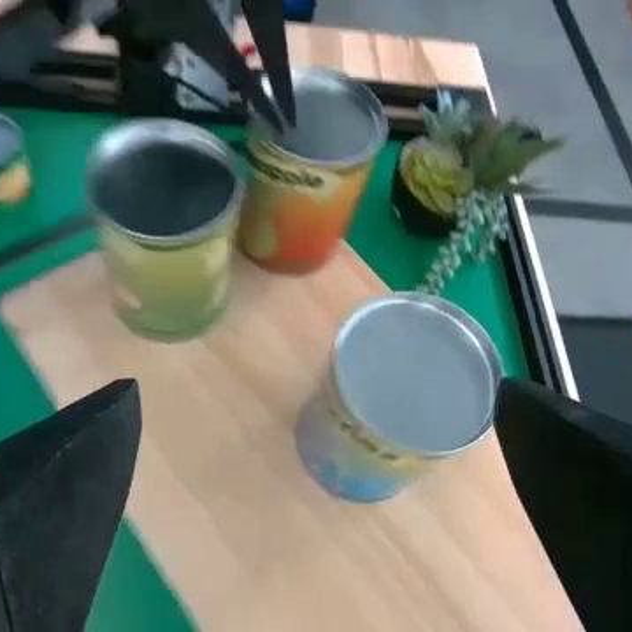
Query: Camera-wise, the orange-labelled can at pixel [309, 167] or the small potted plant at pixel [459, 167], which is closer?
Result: The orange-labelled can is nearer the lens.
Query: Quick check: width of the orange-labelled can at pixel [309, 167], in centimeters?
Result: 6.3 cm, roughly.
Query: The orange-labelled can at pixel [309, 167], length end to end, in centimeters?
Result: Around 11.2 cm long.
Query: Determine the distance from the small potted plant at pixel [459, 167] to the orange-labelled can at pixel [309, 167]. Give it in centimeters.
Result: 29.3 cm
